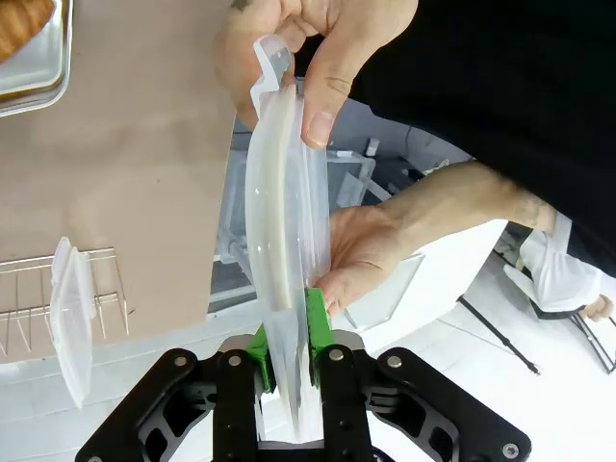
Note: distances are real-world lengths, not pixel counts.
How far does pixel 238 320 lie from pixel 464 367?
1.49m

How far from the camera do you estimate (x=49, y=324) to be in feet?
1.38

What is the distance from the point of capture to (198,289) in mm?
562

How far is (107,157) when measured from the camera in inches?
13.67

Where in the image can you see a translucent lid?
[273,212]

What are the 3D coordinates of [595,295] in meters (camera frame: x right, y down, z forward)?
(2.816, 0.580, 2.627)

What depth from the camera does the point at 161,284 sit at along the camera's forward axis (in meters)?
0.51

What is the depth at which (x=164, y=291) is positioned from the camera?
1.700 ft

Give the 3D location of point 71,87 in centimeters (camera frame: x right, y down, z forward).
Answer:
(-24.9, -15.6, 27.8)

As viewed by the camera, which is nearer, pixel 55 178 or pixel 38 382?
pixel 55 178

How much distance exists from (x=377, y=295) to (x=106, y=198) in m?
0.82

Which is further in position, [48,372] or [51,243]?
[48,372]

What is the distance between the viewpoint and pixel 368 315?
3.493 ft

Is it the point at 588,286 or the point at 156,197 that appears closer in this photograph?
the point at 156,197

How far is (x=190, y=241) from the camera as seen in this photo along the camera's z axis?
491mm

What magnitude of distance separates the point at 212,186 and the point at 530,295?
333.3cm

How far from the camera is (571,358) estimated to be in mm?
2414

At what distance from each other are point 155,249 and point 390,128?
166.8 cm
